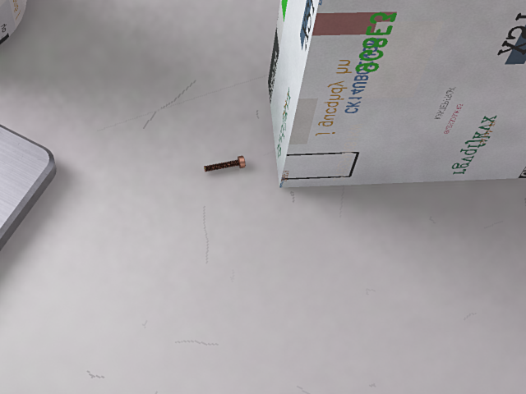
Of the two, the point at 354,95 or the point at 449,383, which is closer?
the point at 354,95

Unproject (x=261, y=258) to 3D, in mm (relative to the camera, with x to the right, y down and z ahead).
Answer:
(-1, 27, 408)

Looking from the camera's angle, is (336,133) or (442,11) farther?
(336,133)

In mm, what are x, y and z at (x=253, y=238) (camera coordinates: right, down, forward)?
(-4, 18, 412)

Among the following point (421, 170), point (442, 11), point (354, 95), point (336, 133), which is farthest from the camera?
point (421, 170)

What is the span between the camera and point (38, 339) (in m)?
0.382

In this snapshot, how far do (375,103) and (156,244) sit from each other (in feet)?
0.377

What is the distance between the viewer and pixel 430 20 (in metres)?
0.322

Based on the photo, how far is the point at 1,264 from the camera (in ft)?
1.300

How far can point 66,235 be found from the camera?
0.405m

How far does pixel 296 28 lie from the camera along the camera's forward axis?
1.170ft

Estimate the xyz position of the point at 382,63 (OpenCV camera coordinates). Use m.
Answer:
(0.044, -0.049, 0.343)

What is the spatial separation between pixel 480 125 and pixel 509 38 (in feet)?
0.200

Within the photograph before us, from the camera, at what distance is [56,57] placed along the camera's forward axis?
0.447 meters

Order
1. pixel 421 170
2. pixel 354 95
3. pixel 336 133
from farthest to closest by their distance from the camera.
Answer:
pixel 421 170, pixel 336 133, pixel 354 95

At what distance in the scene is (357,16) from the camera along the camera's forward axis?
1.037 ft

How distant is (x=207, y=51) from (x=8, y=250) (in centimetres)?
13.8

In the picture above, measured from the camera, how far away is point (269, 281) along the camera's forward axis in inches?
15.86

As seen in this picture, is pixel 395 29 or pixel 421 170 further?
pixel 421 170

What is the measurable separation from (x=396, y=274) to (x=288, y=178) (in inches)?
2.52

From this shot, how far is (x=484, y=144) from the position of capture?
1.328 feet

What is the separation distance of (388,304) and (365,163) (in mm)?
63

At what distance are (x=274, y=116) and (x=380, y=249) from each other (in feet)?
0.259
